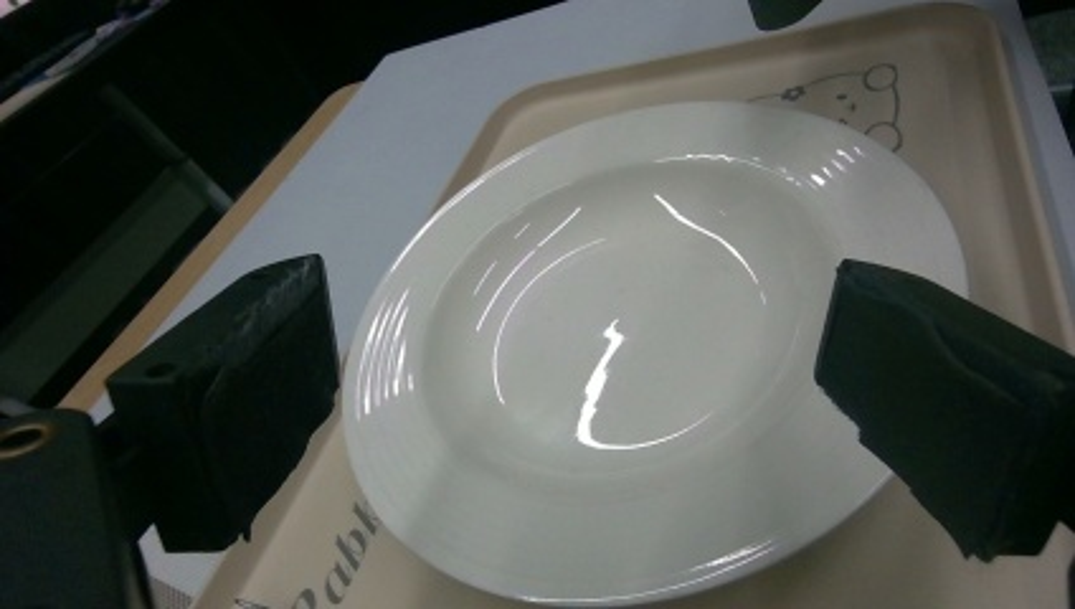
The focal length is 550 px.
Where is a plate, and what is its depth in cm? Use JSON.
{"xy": [607, 452], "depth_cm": 19.3}
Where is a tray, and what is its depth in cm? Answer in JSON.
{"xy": [898, 72], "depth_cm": 25.4}
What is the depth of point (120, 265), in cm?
151.1
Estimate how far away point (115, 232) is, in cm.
150.6
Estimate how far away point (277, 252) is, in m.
0.40
